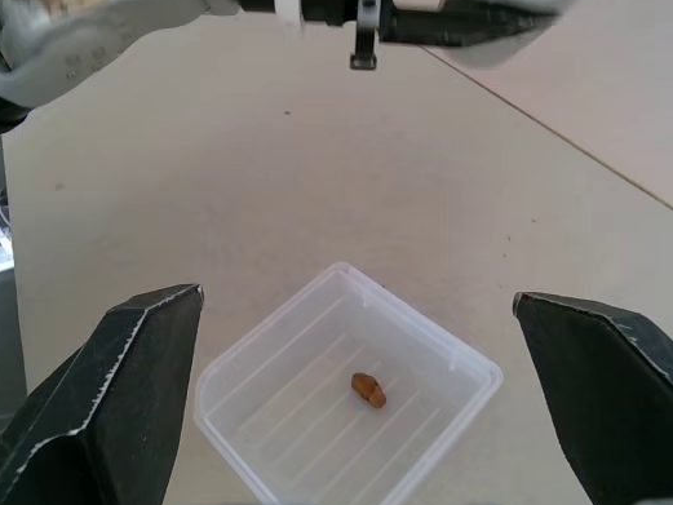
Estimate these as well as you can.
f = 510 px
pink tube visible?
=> No.
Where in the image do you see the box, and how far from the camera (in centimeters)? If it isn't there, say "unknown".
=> (x=297, y=357), 27.9 cm
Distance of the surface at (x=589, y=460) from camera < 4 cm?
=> No.
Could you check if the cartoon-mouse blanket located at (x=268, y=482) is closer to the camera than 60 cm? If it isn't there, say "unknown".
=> unknown
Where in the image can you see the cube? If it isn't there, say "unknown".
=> unknown
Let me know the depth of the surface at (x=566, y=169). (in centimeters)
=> 36.0 cm.
